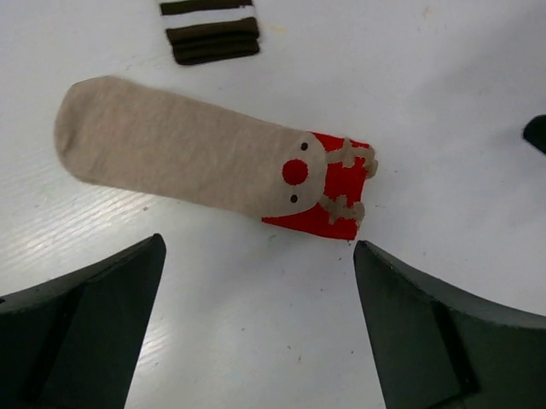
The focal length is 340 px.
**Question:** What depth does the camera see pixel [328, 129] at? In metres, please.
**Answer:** 0.288 metres

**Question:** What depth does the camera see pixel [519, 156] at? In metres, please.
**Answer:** 0.322 metres

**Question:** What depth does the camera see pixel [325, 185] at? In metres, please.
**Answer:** 0.275 metres

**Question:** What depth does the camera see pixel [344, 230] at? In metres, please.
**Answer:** 0.274 metres

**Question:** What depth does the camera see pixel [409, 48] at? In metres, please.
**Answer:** 0.301 metres

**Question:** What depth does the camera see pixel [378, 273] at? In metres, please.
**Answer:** 0.119 metres

